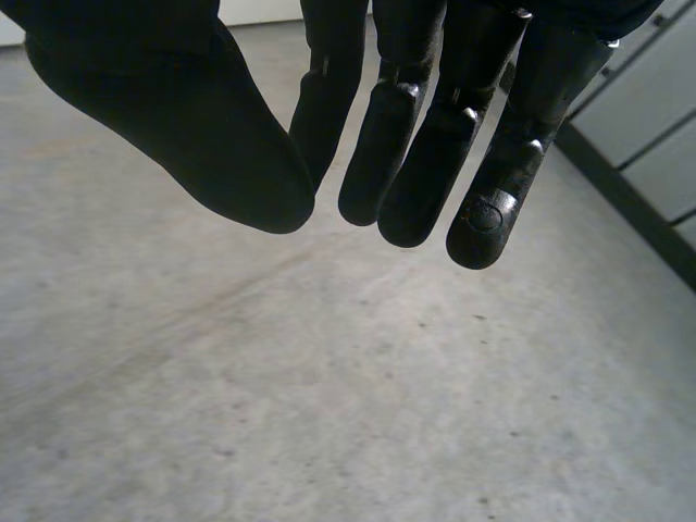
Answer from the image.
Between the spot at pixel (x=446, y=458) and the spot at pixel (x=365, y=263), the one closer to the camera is the spot at pixel (x=446, y=458).
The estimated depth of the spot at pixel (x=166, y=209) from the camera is 0.70 meters.
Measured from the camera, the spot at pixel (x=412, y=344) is 0.76 meters away.
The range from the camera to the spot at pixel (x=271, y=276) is 0.71 meters.
